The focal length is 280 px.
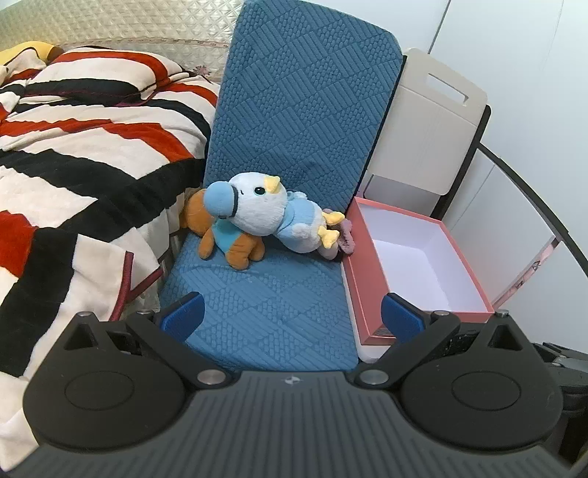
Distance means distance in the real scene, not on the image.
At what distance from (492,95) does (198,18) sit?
1240mm

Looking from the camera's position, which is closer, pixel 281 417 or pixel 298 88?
pixel 281 417

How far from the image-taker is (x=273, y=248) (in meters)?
0.647

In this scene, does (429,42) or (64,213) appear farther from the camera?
(429,42)

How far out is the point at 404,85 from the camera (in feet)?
1.770

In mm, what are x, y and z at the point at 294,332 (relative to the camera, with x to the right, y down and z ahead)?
(3, 183, 494)

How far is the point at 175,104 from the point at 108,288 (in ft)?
2.079

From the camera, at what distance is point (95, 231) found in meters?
0.326

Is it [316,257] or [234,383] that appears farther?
[316,257]

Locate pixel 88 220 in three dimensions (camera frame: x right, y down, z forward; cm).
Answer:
(-30.3, -2.1, 32.6)

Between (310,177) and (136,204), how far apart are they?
1.298 ft

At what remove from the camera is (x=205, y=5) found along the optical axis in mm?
854

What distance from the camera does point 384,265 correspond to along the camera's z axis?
0.708 m

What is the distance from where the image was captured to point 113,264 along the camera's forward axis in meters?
0.310

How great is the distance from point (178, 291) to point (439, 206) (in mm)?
753

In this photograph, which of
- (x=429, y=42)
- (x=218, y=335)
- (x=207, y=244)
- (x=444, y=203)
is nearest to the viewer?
(x=218, y=335)

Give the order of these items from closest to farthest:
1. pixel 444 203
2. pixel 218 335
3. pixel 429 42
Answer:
pixel 218 335
pixel 444 203
pixel 429 42

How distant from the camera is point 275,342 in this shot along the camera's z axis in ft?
1.544

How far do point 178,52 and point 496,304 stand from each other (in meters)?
1.546

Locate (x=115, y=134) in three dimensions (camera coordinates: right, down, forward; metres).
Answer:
(-0.412, -0.233, 0.514)

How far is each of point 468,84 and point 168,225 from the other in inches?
31.71

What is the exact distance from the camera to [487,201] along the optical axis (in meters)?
0.720

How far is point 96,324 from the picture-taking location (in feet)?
0.251
